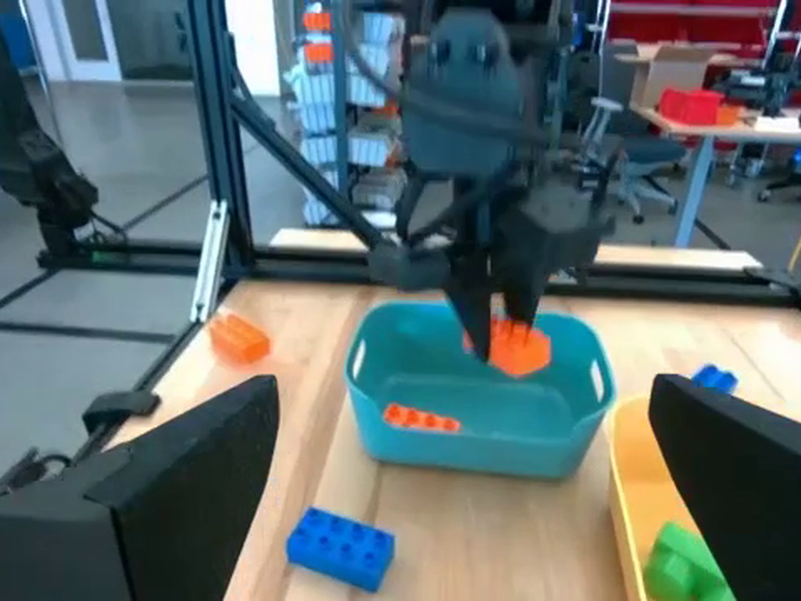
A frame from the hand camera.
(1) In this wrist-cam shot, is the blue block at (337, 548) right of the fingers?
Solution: no
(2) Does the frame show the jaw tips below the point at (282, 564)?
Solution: No.
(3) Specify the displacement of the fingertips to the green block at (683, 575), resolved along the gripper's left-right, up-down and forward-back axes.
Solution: In gripper coordinates, the offset from the fingertips to the green block at (683, 575) is 14.7 centimeters to the right, 20.4 centimeters down and 14.0 centimeters forward.
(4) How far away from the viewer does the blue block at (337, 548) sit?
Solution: The blue block at (337, 548) has a depth from the camera of 33.2 centimeters.
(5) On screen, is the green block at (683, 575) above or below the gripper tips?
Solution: The green block at (683, 575) appears below the gripper tips in the image.
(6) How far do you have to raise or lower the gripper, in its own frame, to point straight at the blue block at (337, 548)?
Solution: The gripper-frame vertical offset from the gripper line to the blue block at (337, 548) comes out to 20.4 centimeters down.
